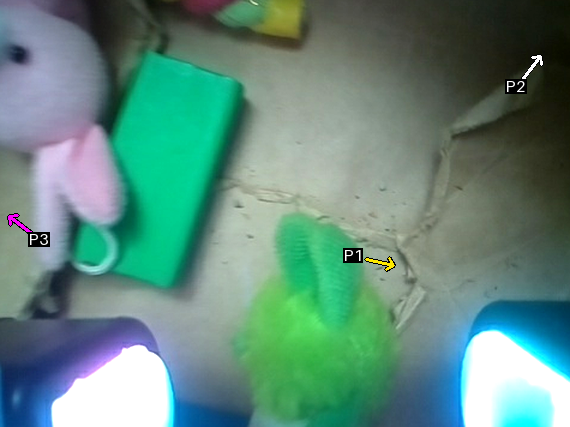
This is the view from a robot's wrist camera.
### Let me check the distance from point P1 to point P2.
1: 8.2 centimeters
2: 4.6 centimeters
1

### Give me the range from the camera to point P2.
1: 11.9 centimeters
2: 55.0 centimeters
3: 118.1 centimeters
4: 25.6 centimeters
1

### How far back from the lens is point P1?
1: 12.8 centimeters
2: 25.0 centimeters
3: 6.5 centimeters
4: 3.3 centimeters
1

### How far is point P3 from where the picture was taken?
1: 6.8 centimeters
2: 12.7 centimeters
2

